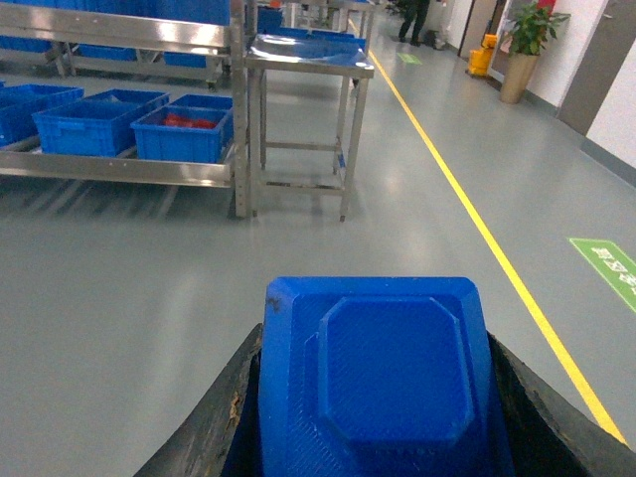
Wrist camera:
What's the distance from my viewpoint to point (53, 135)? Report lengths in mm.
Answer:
Approximately 1679 mm.
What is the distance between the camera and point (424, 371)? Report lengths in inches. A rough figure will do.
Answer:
Estimated at 3 in.
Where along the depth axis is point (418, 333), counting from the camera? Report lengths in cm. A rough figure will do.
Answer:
Close to 8 cm.
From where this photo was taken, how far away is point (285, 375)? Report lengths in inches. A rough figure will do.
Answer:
The depth is 3 in.
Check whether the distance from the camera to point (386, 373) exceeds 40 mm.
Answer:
Yep.
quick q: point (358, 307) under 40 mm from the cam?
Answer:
Nope.
